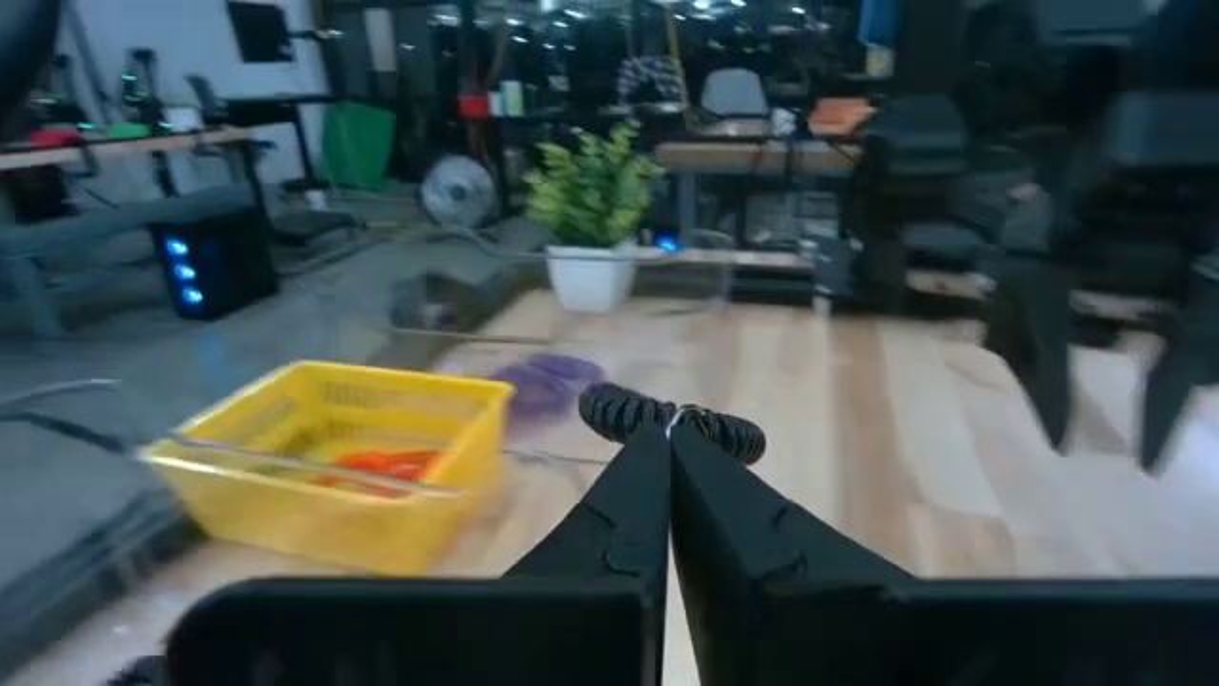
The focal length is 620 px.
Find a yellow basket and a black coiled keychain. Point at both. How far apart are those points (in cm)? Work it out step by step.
Yellow basket: pixel (324, 410), depth: about 39.8 cm
Black coiled keychain: pixel (616, 408), depth: about 13.0 cm
Offset across the image: about 19.0 cm
Depth offset = 39.8 - 13.0 = 26.8 cm
Straight-line distance = sqrt(offset across the image^2 + depth offset^2) = sqrt(19.0^2 + 26.8^2) = 32.9 cm
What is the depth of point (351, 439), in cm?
39.7
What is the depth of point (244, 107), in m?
3.576
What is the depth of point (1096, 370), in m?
0.466
